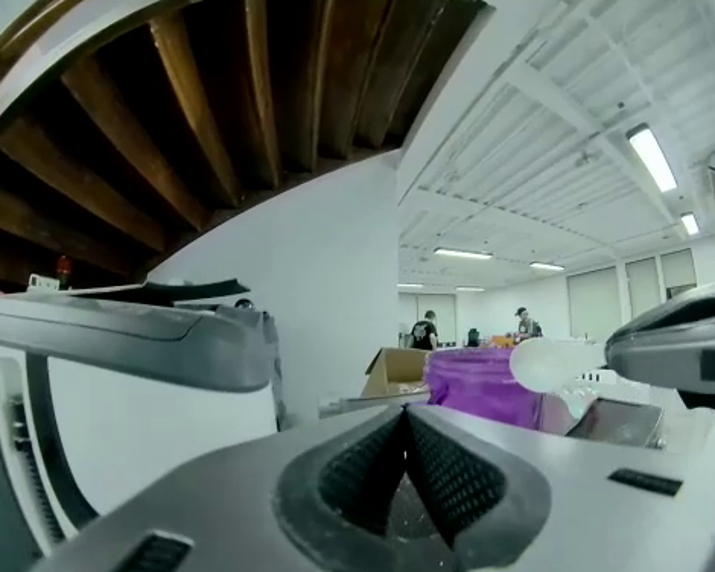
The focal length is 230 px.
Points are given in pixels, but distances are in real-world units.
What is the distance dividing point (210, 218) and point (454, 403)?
1656 mm

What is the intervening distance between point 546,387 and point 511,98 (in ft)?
6.480

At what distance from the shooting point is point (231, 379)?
273 mm

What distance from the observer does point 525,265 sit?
400.3cm

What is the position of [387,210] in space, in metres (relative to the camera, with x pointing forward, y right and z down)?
(1.768, 0.224, -0.601)

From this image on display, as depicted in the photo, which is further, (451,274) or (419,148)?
(451,274)

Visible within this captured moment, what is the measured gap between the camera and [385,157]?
1.765 m

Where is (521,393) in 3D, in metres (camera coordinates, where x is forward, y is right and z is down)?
(0.180, 0.161, 0.109)

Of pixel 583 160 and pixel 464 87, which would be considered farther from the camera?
pixel 583 160

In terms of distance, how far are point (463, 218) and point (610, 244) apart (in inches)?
139.77

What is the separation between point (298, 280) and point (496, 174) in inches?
86.54

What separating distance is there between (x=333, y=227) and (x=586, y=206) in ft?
10.831

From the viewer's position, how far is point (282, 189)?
148.4cm

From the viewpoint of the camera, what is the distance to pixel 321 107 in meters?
1.143

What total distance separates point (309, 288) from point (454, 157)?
1.750m

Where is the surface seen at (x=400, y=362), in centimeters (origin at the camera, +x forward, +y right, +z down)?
(110.2, 21.1, 38.9)

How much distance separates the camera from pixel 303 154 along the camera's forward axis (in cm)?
134.9

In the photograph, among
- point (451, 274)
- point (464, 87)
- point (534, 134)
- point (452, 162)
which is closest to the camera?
point (464, 87)

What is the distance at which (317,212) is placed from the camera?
5.211ft

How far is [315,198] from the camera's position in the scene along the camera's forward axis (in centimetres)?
158.6

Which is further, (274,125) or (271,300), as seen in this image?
(271,300)

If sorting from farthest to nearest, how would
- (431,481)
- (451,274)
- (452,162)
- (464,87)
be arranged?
(451,274) → (452,162) → (464,87) → (431,481)

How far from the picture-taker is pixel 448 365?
22.8 cm
